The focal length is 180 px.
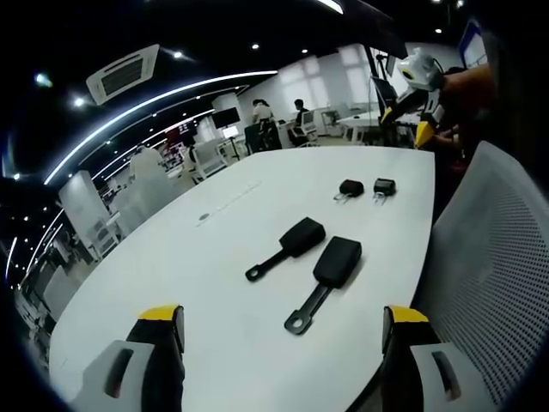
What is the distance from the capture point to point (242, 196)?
2.058 ft

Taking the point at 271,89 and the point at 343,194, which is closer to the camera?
the point at 343,194

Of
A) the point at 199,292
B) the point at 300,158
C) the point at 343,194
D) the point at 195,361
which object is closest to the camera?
the point at 195,361

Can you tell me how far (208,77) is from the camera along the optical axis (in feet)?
12.615

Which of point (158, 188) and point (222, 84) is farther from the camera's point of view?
point (222, 84)

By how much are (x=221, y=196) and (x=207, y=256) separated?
1.207 ft

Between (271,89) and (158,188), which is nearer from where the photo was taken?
(158,188)

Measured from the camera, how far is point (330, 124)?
166.27 inches

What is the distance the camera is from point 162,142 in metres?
5.361

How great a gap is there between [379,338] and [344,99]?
16.153 ft

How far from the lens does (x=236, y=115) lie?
3.577 meters

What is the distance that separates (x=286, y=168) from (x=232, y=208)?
291 mm

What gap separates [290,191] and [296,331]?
400mm

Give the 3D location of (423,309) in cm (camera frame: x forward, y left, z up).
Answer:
(14.3, -18.9, -12.8)

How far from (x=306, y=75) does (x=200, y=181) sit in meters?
4.063

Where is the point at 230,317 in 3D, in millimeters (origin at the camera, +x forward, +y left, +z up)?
(230, 68, -165)

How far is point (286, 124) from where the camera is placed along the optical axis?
3947 millimetres

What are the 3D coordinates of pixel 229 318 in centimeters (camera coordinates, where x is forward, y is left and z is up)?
(22.9, 6.9, -16.5)

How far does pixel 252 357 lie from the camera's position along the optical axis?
0.166m

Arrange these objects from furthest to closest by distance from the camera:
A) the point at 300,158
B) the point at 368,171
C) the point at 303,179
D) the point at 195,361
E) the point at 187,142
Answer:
the point at 187,142
the point at 300,158
the point at 303,179
the point at 368,171
the point at 195,361

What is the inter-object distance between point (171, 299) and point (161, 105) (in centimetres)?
590.3

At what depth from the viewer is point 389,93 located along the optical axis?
0.708 m

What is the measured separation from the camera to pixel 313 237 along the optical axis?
11.70 inches
